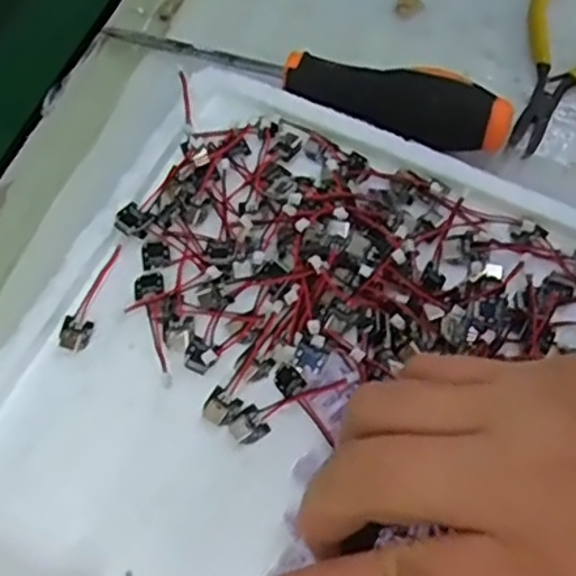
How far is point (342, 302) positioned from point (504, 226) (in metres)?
0.08

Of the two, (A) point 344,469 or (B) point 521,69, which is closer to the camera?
(A) point 344,469

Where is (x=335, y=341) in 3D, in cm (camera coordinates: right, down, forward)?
(1.8, 2.1, 29.9)

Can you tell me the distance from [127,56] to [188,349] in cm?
16.5

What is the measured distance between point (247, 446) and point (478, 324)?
100 mm

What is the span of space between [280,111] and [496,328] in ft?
0.44

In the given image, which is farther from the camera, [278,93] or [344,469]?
[278,93]

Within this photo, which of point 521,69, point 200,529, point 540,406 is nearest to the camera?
point 540,406

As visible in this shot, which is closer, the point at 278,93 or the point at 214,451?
the point at 214,451

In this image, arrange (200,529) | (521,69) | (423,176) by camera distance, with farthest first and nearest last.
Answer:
(521,69) > (423,176) > (200,529)

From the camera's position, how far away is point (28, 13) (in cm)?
41.3

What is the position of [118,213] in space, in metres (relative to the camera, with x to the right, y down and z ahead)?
(-0.071, -0.031, 0.324)

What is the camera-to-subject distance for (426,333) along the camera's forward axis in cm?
29.7

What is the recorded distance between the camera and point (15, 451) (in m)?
0.29

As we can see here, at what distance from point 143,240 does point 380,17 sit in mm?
173

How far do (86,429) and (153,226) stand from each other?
0.09 m

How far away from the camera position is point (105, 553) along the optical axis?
0.912 feet

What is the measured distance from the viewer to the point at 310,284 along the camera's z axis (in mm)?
301

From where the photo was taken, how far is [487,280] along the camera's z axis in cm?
30.8

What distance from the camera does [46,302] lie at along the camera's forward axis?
1.012ft

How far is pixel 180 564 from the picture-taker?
0.914 feet

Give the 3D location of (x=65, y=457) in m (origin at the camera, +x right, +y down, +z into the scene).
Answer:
(-0.083, 0.064, 0.290)

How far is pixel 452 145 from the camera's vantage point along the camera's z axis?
0.34 m
